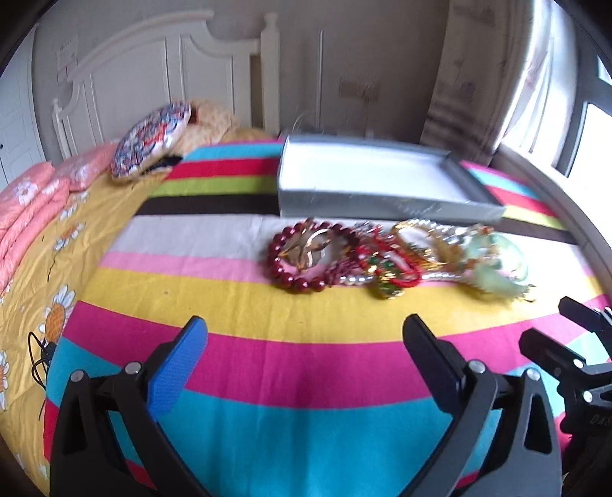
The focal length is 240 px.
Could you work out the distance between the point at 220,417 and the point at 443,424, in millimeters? Just about 146 mm.
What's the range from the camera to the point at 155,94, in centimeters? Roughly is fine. Close to 75 cm.
